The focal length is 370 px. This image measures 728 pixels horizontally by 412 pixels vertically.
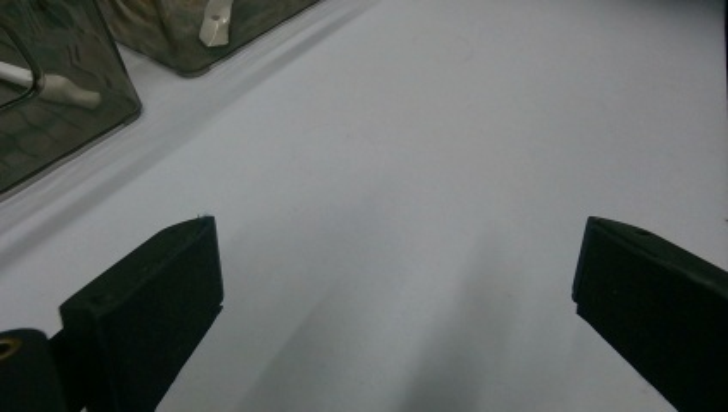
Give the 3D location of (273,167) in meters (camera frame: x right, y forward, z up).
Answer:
(-0.041, 0.171, 0.018)

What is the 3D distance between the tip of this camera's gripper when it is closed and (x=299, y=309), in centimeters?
4.7

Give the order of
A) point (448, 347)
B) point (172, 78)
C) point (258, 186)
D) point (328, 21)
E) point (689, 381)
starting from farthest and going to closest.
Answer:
point (328, 21), point (172, 78), point (258, 186), point (448, 347), point (689, 381)

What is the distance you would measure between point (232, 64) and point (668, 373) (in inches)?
9.01

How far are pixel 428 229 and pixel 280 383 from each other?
0.08 m

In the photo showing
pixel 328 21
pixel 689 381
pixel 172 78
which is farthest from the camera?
pixel 328 21

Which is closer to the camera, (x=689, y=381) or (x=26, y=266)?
(x=689, y=381)

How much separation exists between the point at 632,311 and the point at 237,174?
14.9 centimetres

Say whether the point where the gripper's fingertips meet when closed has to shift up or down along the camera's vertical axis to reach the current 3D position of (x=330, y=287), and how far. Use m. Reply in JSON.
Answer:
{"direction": "down", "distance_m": 0.023}

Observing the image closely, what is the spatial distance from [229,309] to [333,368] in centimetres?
4.2

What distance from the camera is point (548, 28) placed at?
0.27 m

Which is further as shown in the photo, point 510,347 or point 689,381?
point 510,347

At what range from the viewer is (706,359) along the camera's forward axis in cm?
6.2

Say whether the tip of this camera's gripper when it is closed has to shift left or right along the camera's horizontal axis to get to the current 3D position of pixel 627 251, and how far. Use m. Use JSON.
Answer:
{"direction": "right", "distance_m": 0.043}

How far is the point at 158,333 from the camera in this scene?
0.202 ft

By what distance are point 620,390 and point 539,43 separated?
0.22 m

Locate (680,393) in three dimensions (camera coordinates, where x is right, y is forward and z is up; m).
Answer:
(0.056, 0.066, -0.033)

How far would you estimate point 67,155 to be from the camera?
163 mm

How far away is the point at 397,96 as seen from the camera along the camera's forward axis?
209mm

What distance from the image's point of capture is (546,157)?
0.19 m

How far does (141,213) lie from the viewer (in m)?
0.15

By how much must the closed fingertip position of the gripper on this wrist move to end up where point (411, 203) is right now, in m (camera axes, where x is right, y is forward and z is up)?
(0.011, 0.051, 0.009)

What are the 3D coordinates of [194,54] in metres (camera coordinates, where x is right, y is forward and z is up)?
(-0.090, 0.197, 0.081)

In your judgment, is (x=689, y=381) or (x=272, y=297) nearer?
(x=689, y=381)

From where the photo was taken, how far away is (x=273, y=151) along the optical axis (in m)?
0.18

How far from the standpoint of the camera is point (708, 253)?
160 mm

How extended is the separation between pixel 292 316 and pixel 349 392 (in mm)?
31
